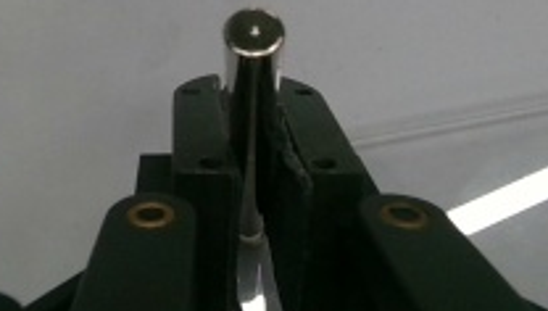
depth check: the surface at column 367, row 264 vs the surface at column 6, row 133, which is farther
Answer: surface at column 6, row 133
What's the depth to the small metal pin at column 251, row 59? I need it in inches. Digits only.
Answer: 3.0
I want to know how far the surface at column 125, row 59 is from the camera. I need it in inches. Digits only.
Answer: 5.4
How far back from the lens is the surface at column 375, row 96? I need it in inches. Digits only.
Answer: 5.3
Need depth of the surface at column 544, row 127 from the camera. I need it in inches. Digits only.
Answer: 5.3
